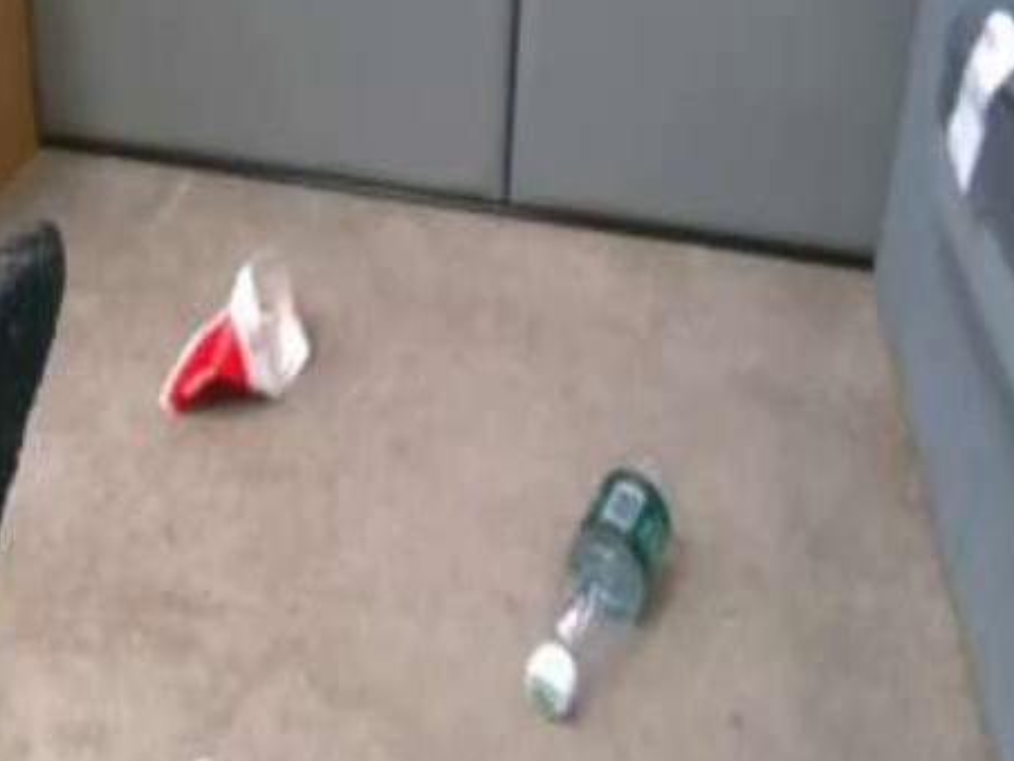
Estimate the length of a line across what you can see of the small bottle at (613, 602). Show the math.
Actual span ≈ 5.5 cm
Edges: (566, 585), (641, 613)
Span in pixels = √((641 - 566)² + (613 - 585)²) = 80 px
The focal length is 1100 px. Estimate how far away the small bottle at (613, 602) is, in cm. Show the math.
Depth = focal length × actual span / span in pixels = 1100 × 5.5 / 80 = 75.6 cm
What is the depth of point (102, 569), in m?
0.782
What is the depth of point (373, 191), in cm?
125.0
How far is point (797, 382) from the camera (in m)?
1.000
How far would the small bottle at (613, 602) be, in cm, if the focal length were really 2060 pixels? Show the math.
Depth = focal length × actual span / span in pixels = 2060 × 5.5 / 80 = 141.6 cm
